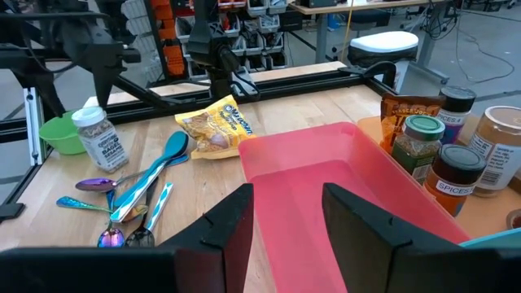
Query: Relative to the orange jar near <458, 166>, is a rightward gripper move in the camera view a move toward or away from it?
Result: toward
Query: Looking through the wrist camera, on which side of the gripper would you not find the green-lidded jar near <417, 146>: left or right?
Result: left
